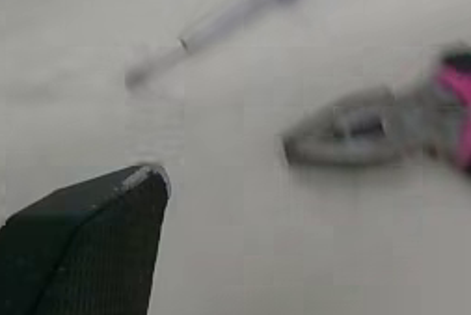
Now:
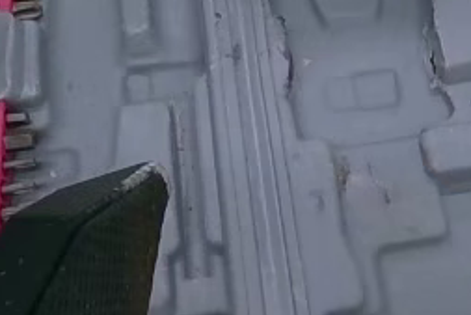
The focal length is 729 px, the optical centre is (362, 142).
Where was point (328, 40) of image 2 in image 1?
out of view
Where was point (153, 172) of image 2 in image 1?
on the gripper
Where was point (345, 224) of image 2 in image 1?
out of view
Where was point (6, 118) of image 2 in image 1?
out of view
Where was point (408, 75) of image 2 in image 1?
out of view
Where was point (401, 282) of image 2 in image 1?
out of view
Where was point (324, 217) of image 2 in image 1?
out of view
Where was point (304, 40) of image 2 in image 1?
out of view
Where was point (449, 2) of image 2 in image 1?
out of view
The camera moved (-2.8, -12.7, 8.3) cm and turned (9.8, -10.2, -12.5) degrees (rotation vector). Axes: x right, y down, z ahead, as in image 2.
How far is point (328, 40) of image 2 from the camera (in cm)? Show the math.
Match in image 1: out of view, so can't triangulate
Estimated depth ~ 24.6 cm
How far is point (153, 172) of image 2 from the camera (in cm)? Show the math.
Match in image 1: it moves with the camera, so can't triangulate
Estimated depth ~ 9.8 cm
